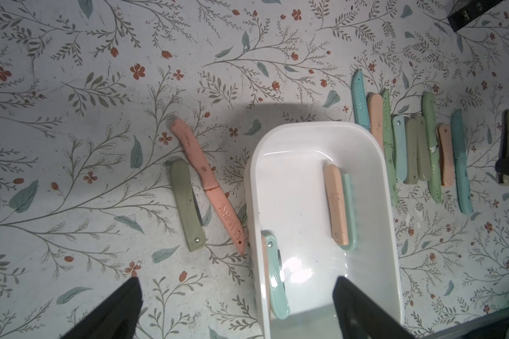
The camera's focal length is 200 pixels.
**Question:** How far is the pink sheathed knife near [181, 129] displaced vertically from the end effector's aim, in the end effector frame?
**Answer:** Up: 29 millimetres.

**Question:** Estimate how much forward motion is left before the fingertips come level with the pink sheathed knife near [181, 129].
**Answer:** 163 millimetres.

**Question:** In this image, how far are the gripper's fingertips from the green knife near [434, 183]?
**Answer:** 403 millimetres.

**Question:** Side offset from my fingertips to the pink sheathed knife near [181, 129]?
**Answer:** Left: 64 millimetres.

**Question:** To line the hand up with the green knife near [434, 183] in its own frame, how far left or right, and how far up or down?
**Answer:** Right: 329 millimetres and down: 71 millimetres.

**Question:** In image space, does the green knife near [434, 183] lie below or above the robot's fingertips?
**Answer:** Above.

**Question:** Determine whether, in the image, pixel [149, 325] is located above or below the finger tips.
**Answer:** Below.

